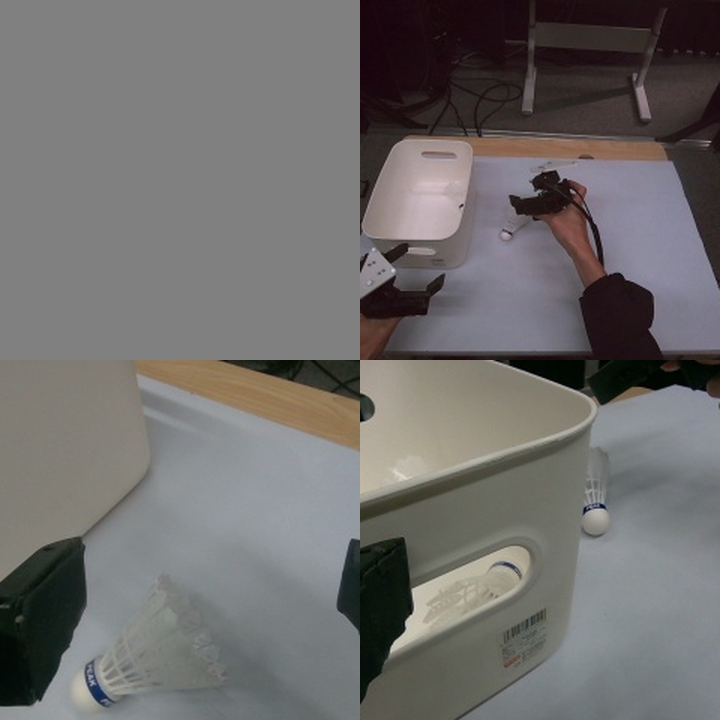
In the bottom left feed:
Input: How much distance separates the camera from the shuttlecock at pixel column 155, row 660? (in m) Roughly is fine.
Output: 0.15 m
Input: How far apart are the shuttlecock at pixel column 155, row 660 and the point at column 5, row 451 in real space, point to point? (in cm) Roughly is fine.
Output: 12 cm
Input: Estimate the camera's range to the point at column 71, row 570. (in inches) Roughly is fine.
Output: 3 in
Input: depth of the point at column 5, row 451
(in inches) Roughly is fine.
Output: 6 in
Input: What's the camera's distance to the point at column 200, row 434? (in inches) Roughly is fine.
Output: 12 in
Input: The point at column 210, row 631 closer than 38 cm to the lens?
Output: yes
